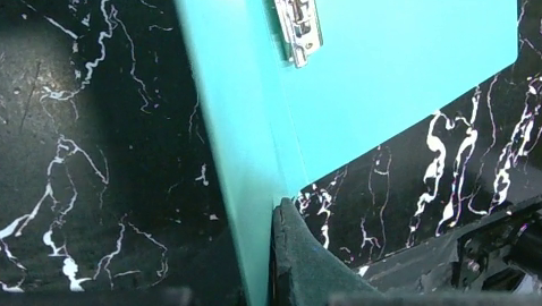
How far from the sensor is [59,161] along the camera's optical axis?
0.281 metres

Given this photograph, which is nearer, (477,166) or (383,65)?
(383,65)

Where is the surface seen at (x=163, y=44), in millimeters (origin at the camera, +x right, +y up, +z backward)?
(-62, 63, -283)

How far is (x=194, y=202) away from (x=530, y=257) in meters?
0.395

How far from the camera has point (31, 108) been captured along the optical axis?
0.859 ft

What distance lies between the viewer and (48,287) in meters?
0.308

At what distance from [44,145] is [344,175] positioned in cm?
22.1

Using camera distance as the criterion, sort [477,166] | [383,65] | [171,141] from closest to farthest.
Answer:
[171,141] → [383,65] → [477,166]

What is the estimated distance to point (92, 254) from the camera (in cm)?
31.3

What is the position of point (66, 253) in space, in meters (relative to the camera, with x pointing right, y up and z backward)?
(-0.126, -0.062, -0.305)

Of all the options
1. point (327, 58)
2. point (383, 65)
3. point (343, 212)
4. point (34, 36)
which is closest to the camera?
point (34, 36)

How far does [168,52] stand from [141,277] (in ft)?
0.509

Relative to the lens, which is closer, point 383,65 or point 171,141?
point 171,141

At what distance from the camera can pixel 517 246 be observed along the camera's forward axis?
54.2 cm

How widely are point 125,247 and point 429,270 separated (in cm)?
32.2

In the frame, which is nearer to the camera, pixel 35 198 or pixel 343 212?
pixel 35 198

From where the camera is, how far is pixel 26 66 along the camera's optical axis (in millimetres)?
253

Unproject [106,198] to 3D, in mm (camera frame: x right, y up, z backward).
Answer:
(-101, -28, -304)

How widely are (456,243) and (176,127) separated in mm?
345

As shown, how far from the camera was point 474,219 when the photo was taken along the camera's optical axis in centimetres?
50.9

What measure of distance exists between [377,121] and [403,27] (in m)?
0.074

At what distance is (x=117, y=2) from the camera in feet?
0.859

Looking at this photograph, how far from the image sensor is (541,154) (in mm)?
523
